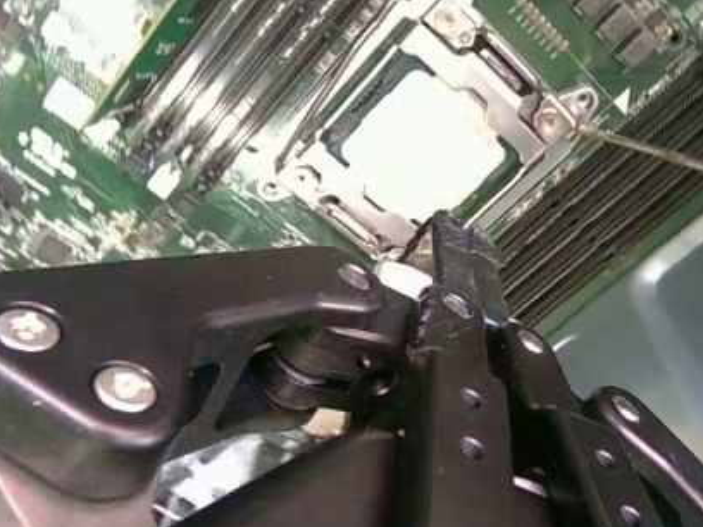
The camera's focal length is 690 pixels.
**does the point at column 591, row 316 exceed 10 centimeters in distance from the camera**
yes

**Between the point at column 154, row 400 and the point at column 516, row 452, which is further from where the shot was taken?**
the point at column 516, row 452

**How far away from the viewer does the point at column 350, row 95 sit?**
~22.1 centimeters

**In terms of distance from the camera, does the point at column 579, row 405 exceed the point at column 155, row 462?**
yes

**How far into the scene is the point at column 269, row 95, counting from the camera?**
~22.3 centimeters

**Length of the straight line joining the point at column 579, row 405 and the point at column 155, row 462?**
~7.2 centimeters

**How far is the point at column 350, row 95 away from the point at column 516, row 452?**
~14.7 centimeters

